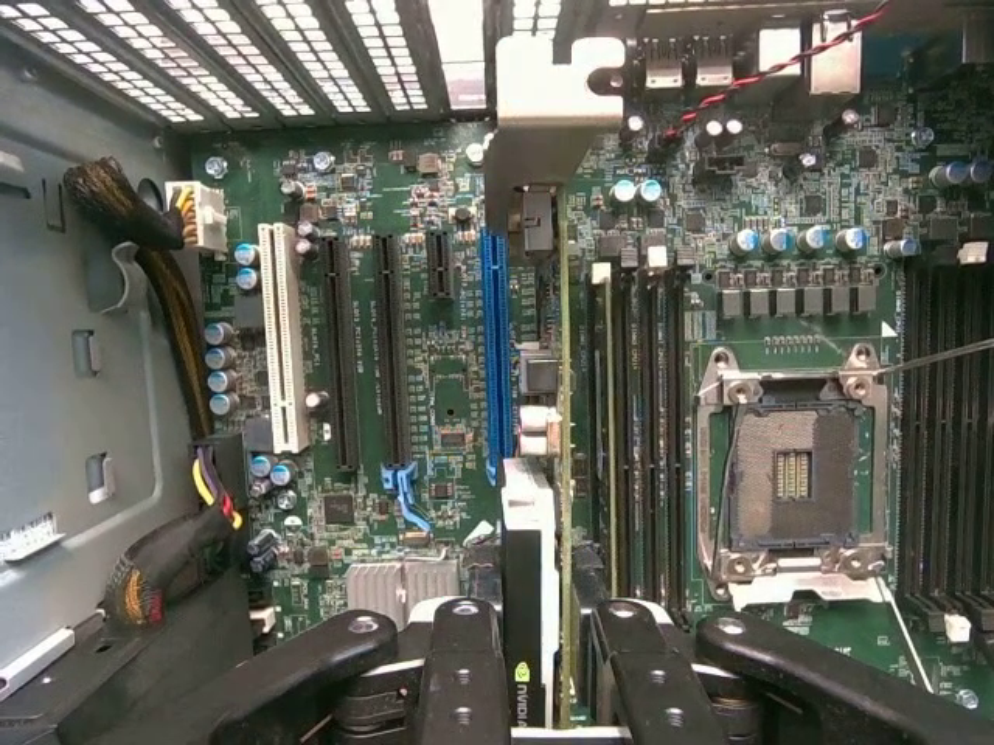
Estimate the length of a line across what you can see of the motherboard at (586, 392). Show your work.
Physical size ≈ 29.4 cm
Edges: (213, 392), (963, 392)
Size in pixels = 963 - 213 = 750 px
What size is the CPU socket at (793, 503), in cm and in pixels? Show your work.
Physical size ≈ 8.6 cm
Edges: (789, 374), (796, 592)
Size in pixels = √((796 - 789)² + (592 - 374)²) = 218 px
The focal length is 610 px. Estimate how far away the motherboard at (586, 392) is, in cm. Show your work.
Distance from the camera = focal length · physical size / size in pixels = 610 · 29.4 / 750 = 23.9 cm
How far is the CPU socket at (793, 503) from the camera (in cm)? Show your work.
Distance from the camera = focal length · physical size / size in pixels = 610 · 8.6 / 218 = 24.1 cm
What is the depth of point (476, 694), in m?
0.079
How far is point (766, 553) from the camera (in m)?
0.246
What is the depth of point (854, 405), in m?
0.237
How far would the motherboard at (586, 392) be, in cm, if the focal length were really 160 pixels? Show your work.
Distance from the camera = focal length · physical size / size in pixels = 160 · 29.4 / 750 = 6.3 cm
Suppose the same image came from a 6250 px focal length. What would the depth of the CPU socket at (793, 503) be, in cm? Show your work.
Distance from the camera = focal length · physical size / size in pixels = 6250 · 8.6 / 218 = 246.6 cm
